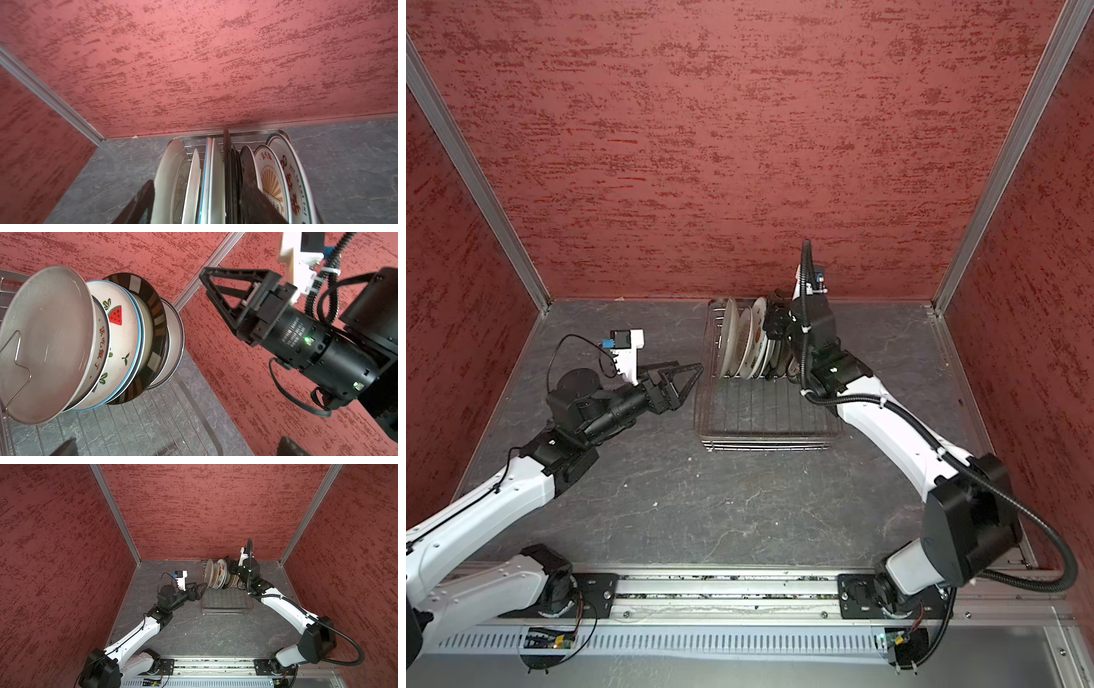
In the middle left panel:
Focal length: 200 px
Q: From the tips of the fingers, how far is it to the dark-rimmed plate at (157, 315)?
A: about 25.7 cm
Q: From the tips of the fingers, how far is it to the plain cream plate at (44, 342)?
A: about 27.4 cm
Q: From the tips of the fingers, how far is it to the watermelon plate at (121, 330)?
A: about 25.7 cm
